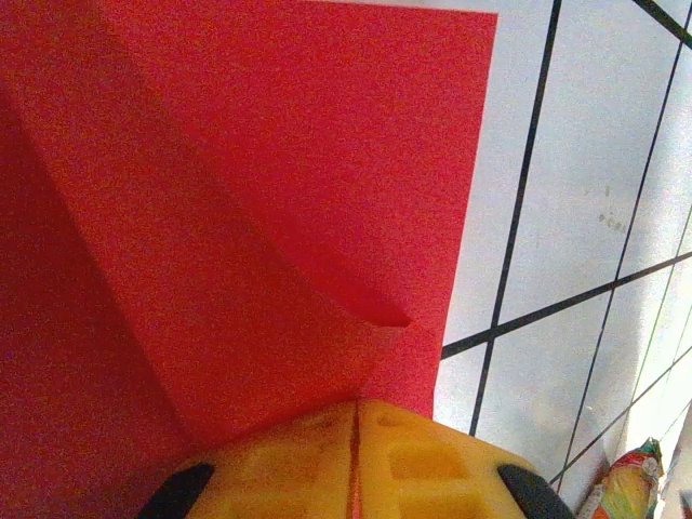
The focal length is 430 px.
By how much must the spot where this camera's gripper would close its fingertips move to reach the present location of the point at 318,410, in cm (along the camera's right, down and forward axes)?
(-0.6, -0.5, -1.0)

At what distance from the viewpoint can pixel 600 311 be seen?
18.7cm

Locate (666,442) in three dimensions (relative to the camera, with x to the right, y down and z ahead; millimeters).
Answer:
(344, 193, 452)

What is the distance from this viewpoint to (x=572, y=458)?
0.221 m

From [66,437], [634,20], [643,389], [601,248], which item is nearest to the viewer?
[66,437]

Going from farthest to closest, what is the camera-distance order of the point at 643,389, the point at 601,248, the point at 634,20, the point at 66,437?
the point at 643,389 > the point at 601,248 > the point at 634,20 > the point at 66,437

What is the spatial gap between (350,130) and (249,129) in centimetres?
1.8

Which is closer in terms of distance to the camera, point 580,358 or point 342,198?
point 342,198

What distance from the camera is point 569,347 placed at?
172 mm

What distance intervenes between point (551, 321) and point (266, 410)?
11.7 centimetres

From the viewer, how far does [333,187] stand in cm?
7.3

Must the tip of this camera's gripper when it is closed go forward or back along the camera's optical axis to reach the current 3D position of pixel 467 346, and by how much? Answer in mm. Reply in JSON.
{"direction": "forward", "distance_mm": 25}

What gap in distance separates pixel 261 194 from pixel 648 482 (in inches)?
12.08

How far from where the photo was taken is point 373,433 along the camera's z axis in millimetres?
74

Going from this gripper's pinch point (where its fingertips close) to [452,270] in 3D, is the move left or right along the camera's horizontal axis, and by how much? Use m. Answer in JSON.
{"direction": "right", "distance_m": 0.024}

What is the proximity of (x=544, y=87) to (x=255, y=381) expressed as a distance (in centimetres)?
9.9

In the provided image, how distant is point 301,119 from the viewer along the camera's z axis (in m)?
0.065

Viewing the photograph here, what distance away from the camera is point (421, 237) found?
0.090m

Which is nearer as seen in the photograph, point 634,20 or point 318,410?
point 318,410

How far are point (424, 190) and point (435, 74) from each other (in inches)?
0.86

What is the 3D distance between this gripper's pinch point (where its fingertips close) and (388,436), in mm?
23

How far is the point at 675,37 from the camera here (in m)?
0.156

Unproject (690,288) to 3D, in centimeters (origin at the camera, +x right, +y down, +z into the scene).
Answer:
(24.9, 1.9, 30.5)

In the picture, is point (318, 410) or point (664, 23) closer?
point (318, 410)

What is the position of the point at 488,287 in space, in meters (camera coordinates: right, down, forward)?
(0.039, 0.007, 0.116)

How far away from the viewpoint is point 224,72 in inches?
2.21
